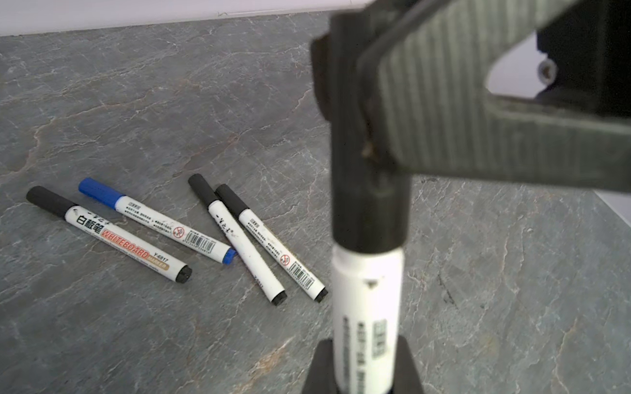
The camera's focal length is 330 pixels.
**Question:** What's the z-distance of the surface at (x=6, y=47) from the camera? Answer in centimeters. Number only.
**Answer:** 36.9

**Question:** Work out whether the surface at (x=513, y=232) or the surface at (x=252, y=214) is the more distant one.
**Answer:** surface at (x=513, y=232)

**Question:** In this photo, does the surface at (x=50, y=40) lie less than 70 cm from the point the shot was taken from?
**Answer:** Yes

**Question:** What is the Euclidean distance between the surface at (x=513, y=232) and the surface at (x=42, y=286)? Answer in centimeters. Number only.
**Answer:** 45.7

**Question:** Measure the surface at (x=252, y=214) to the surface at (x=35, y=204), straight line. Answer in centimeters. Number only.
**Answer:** 16.4

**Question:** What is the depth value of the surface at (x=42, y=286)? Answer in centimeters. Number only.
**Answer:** 26.4

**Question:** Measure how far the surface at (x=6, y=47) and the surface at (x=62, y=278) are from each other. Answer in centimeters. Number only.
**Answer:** 26.0

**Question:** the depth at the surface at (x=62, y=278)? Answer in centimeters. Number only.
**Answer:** 27.0

